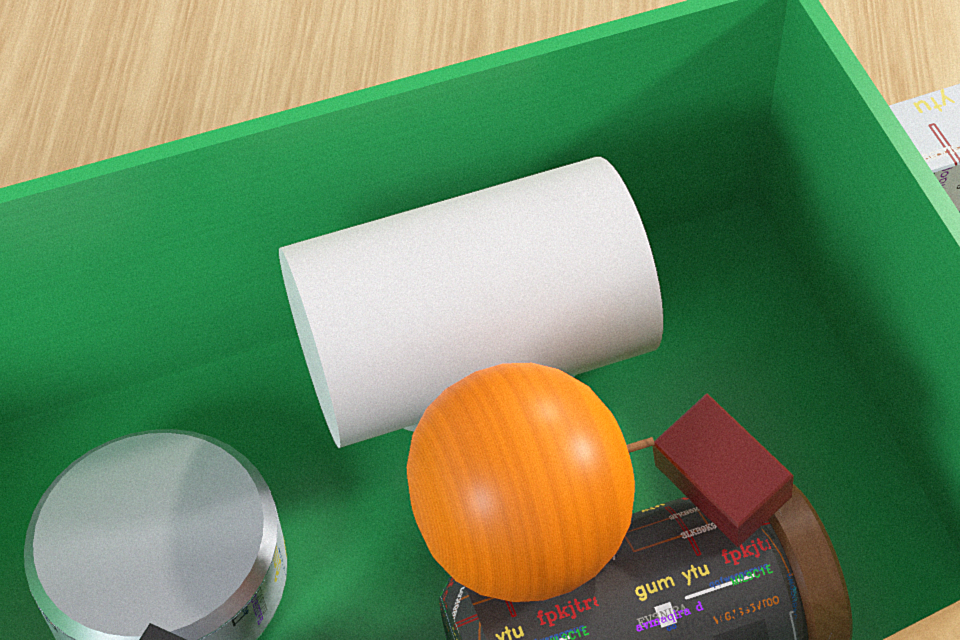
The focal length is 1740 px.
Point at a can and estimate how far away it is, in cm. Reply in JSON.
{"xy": [157, 542], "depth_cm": 57.7}
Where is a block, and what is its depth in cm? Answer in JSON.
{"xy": [722, 470], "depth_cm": 51.8}
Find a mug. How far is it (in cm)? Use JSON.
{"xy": [472, 294], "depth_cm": 55.1}
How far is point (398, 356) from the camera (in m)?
0.548
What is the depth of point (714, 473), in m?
0.518
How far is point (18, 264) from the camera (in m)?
0.583
